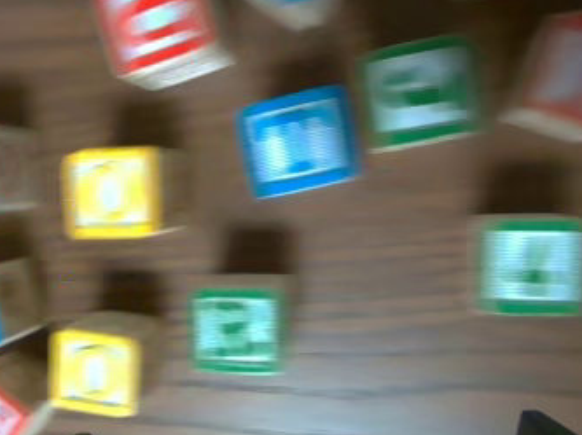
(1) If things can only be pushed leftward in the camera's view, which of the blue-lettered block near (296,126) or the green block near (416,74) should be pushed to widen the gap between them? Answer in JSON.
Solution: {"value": "the blue-lettered block"}
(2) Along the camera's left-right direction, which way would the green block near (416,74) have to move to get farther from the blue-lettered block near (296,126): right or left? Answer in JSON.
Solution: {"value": "right"}
